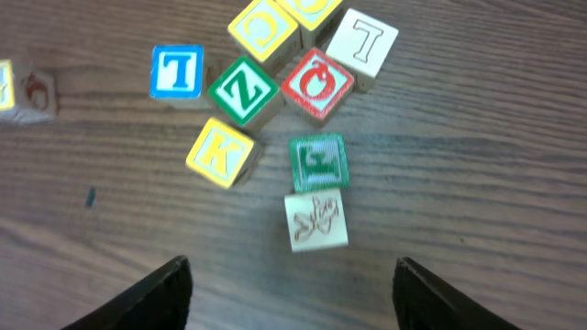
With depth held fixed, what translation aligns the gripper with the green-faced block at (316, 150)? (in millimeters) Right by 13 millimeters, then up by 12 millimeters
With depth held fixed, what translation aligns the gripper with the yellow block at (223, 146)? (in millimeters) Left by 37 millimeters, then up by 12 millimeters
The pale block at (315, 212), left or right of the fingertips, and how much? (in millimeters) Right by 12 millimeters
